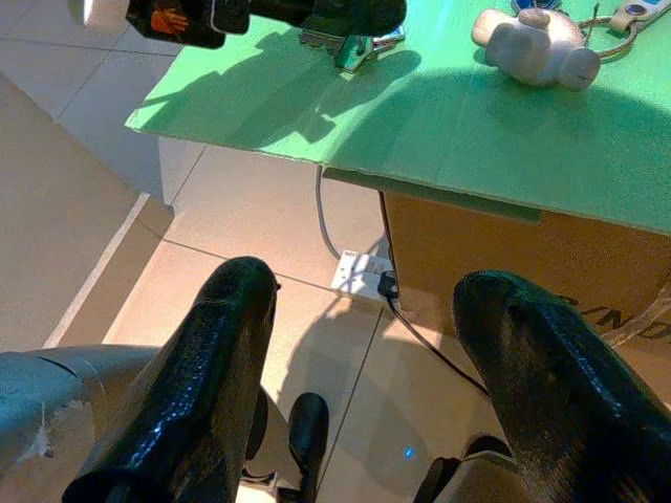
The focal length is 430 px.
What's the length of the vector from the spot at (259,451) to the spot at (298,433)? Answer in inches.
Answer:
8.8 inches
What's the length of the vector from the spot at (337,276) to the spot at (354,383)? Answer in inches.
Answer:
7.5 inches
What's the length of the vector from the spot at (218,250) to the spot at (175,355)? Answer in inches.
Answer:
33.1 inches
Note to self: check how much farther the spot at (298,433) is from the camera than the spot at (223,128). Answer in inches.
Answer:
16.8 inches
Report the depth value at the spot at (175,355). Answer in inches.
Answer:
2.5 inches
Along the viewing direction, how far away is the spot at (259,451)? Answer in inches.
Answer:
16.4 inches
The spot at (354,383) closer than the spot at (218,250)? (yes/no)
Answer:
yes
